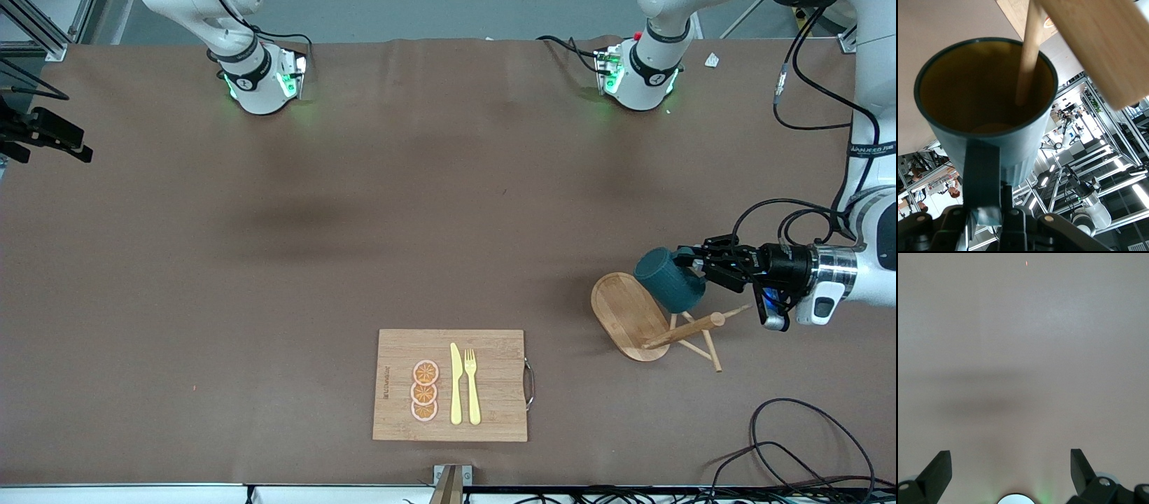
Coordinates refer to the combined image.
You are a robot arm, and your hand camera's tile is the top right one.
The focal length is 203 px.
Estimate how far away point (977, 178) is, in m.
0.095
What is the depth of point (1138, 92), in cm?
6.3
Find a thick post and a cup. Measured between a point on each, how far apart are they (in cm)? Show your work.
Thick post: pixel (1106, 47), depth ≈ 6.6 cm
Cup: pixel (960, 146), depth ≈ 10.4 cm
Difference across the image ≈ 6.6 cm
Depth difference = 10.4 - 6.6 = 3.8 cm
Total distance = sqrt(difference across the image^2 + depth difference^2) = sqrt(6.6^2 + 3.8^2) = 7.6 cm
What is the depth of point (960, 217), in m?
0.113
